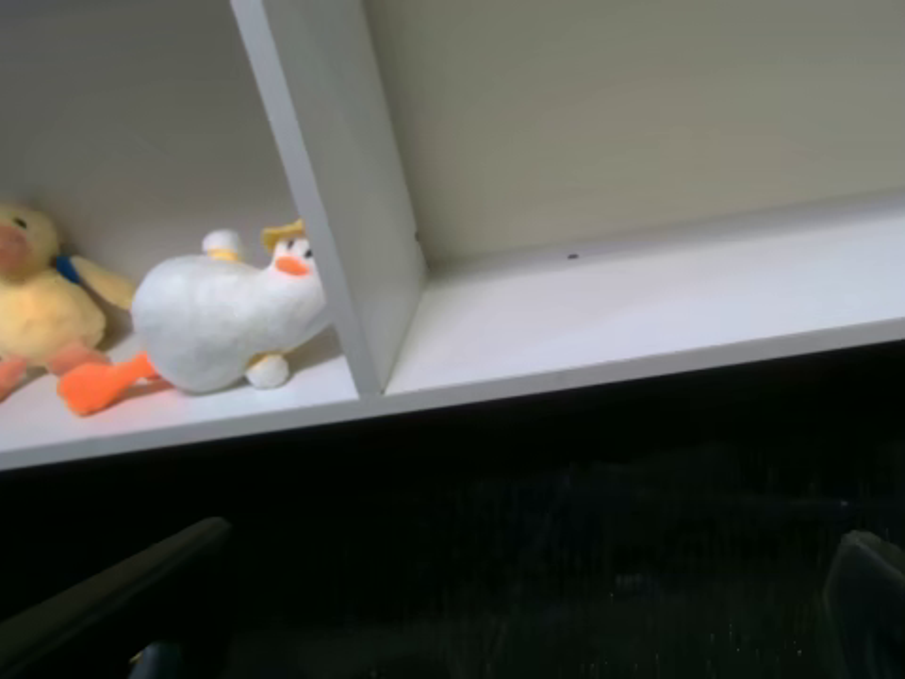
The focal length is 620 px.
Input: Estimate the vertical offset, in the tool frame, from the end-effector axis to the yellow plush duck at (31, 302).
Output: Down by 8.6 centimeters
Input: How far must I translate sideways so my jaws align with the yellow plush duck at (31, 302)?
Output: Left by 32.6 centimeters
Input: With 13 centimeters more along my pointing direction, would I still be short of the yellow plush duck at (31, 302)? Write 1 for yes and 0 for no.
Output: 1
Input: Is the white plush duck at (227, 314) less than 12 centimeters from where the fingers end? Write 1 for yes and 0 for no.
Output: 0
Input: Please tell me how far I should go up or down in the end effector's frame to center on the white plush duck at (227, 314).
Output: Down by 6.5 centimeters
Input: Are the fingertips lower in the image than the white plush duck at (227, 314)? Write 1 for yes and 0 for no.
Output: 1
